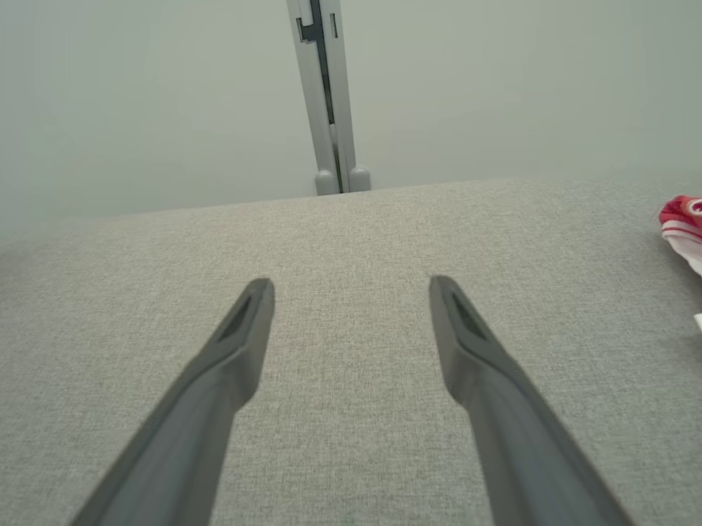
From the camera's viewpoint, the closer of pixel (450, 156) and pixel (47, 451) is pixel (47, 451).
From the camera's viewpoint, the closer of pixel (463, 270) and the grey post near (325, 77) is pixel (463, 270).
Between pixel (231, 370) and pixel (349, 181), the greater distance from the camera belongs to pixel (349, 181).
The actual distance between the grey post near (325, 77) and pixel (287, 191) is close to 9.3 inches.
